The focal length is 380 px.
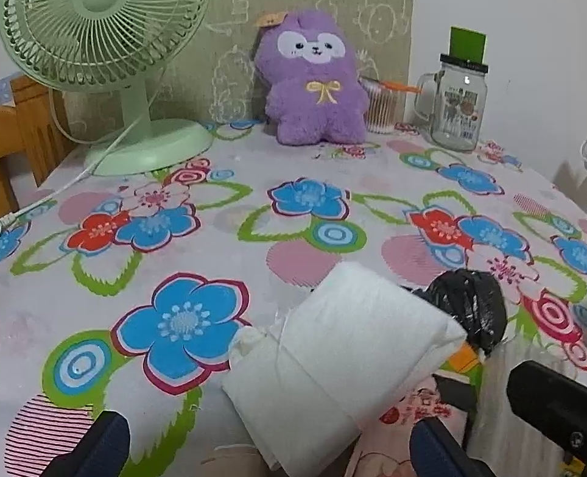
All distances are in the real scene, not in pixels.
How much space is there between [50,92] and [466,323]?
0.578m

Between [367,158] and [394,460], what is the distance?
14.94 inches

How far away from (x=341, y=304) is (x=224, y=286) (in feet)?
0.331

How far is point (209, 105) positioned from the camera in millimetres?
561

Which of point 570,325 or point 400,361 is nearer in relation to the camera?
point 400,361

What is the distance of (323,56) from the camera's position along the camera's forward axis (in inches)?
17.88

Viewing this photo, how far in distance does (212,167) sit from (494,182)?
0.342 meters

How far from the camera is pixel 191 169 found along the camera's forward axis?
408 millimetres

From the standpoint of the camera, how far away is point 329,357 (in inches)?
5.58

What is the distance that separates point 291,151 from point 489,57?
1.510ft

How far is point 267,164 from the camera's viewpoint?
0.417 m

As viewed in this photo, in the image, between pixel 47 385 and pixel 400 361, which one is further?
pixel 47 385

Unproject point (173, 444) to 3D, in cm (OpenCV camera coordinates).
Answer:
(-5.4, 9.1, 14.4)

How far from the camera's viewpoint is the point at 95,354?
18.5 centimetres

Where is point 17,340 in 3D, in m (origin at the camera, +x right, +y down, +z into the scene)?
(-0.178, 0.057, 0.188)

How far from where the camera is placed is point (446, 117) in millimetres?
493

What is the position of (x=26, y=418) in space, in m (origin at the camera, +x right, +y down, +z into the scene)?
(-0.142, 0.088, 0.143)

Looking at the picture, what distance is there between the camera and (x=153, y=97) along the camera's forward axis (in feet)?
1.754

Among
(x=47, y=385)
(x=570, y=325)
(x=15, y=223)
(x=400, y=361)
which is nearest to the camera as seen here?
(x=400, y=361)

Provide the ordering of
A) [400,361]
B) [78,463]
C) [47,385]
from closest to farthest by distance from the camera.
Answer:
[78,463]
[400,361]
[47,385]

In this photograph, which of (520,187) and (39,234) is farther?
(520,187)

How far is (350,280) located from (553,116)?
2.602ft

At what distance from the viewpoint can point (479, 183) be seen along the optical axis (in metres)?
0.415
